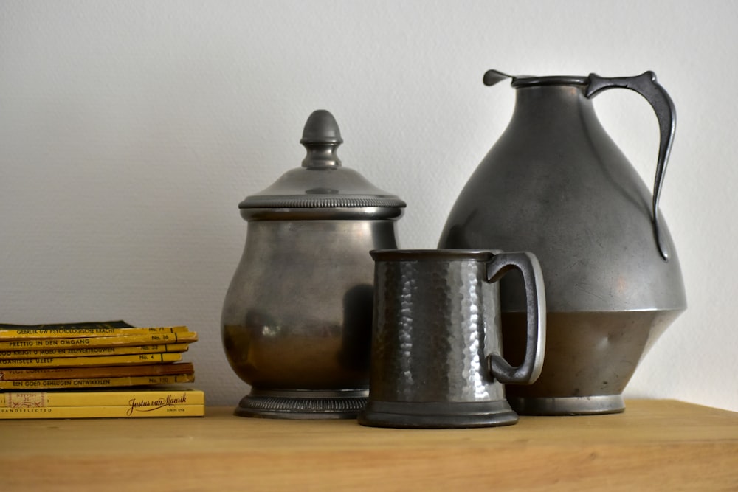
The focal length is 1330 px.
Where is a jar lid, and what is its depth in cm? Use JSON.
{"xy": [322, 180], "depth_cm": 98.0}
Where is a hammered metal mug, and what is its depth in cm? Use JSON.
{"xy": [447, 338], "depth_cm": 89.6}
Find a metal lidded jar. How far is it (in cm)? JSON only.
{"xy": [307, 285], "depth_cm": 95.3}
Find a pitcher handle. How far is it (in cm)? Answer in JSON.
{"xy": [663, 125], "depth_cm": 98.7}
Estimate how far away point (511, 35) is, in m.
1.166
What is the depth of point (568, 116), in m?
1.000
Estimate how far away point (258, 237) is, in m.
0.983
